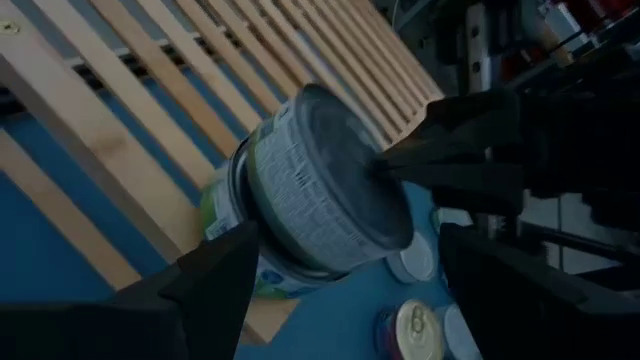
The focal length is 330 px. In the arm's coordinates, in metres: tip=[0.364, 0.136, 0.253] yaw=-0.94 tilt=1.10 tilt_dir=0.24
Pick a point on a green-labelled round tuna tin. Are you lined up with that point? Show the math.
Green-labelled round tuna tin: at (285, 280)
Spot straight below the gripper: (288, 273)
Gap right in the image ~ 0.004 m
Gap up in the image ~ 0.000 m
Image right, in the arm's axes = (cos(yaw), sin(yaw)) = (cos(-0.94), sin(-0.94)) = (0.590, -0.808)
Image up, in the arm's axes = (-sin(yaw), cos(yaw)) = (0.808, 0.590)
Move = gap right * image right + gap up * image up = 0.004 * (0.590, -0.808) + 0.000 * (0.808, 0.590) = (0.002, -0.003) m
Goal = tip + move = (0.364, 0.136) + (0.002, -0.003) = (0.366, 0.133) m
Distance to move = sqrt(0.002**2 + (-0.003)**2) = 0.004 m
Lined up (within 0.02 m)? 0.004 < 0.02, so yes
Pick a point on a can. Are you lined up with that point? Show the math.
Can: at (334, 210)
Spot straight below the gripper: (288, 273)
Gap right in the image ~ -0.001 m
Gap up in the image ~ 0.013 m
Image right, in the arm's axes = (cos(yaw), sin(yaw)) = (cos(-0.94), sin(-0.94)) = (0.590, -0.808)
Image up, in the arm's axes = (-sin(yaw), cos(yaw)) = (0.808, 0.590)
Move = gap right * image right + gap up * image up = -0.001 * (0.590, -0.808) + 0.013 * (0.808, 0.590) = (0.010, 0.008) m
Goal = tip + move = (0.364, 0.136) + (0.010, 0.008) = (0.374, 0.144) m
Distance to move = sqrt(0.010**2 + 0.008**2) = 0.013 m
Lined up (within 0.02 m)? 0.013 < 0.02, so yes
